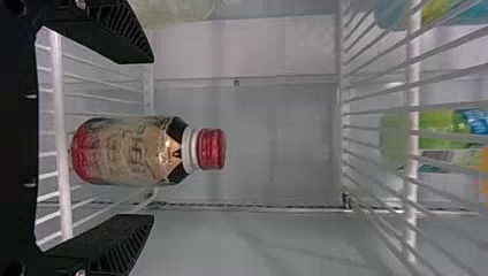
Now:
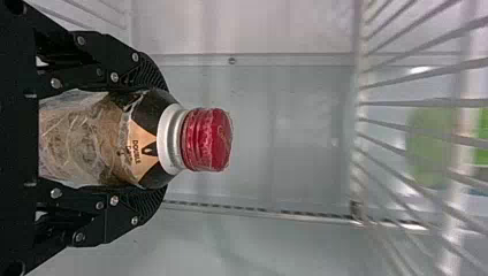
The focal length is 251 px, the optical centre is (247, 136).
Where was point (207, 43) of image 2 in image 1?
[215, 69]
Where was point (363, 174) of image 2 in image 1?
[350, 170]
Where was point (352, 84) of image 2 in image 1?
[337, 99]
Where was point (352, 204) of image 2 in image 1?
[344, 196]
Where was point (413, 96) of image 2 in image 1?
[385, 106]
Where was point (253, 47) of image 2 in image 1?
[255, 71]
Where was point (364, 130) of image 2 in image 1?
[349, 135]
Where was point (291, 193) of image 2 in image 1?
[292, 192]
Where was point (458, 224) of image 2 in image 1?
[415, 188]
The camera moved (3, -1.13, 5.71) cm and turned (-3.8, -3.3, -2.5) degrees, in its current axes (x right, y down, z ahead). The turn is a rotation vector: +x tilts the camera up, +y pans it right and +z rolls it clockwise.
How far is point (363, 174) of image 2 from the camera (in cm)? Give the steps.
Match in image 1: (350, 170)
Lens distortion: small
Without the rotation = (350, 170) rotated by (3.8, 3.3, 2.5) degrees = (365, 159)
Parallax in y = 159 - 174 = -15 px
Pixels from centre = 159 - 136 = 23 px
Depth = (focal length * move down - pixels from centre * move ahead) / parallax = (251 * (-1.13) - 23 * 5.71) / (-15) = (-283.63 - 131.33) / (-15) = -414.96 / (-15) = 27.7 cm
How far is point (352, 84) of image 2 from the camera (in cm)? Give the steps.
Match in image 1: (337, 99)
Lens distortion: small
Without the rotation = (337, 99) rotated by (3.8, 3.3, 2.5) degrees = (357, 85)
Parallax in x = 357 - 352 = 5 px, too small to triangulate
Depth by eye: about 29.8 cm
